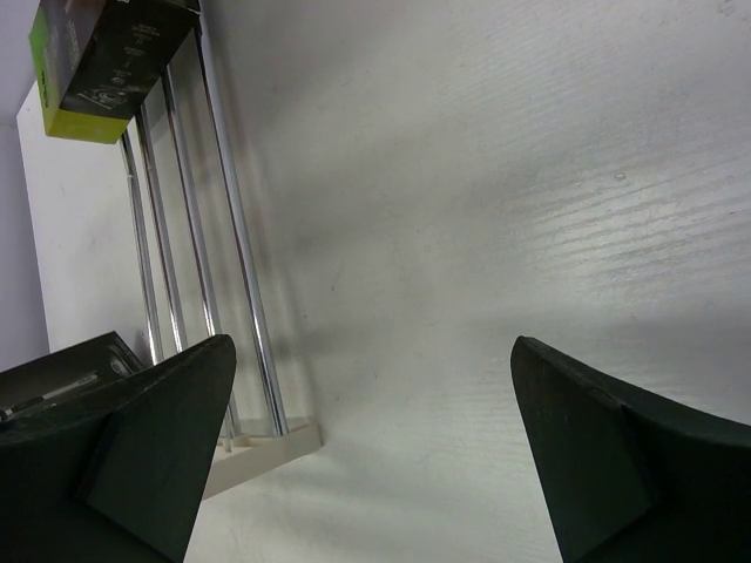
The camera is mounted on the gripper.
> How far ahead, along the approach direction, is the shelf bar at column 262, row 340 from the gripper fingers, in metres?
0.077 metres from the fingertips.
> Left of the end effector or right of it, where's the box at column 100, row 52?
The box at column 100, row 52? left.
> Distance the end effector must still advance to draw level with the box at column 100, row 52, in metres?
Close to 0.234 metres.
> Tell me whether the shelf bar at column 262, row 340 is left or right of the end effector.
Left for the shelf bar at column 262, row 340.
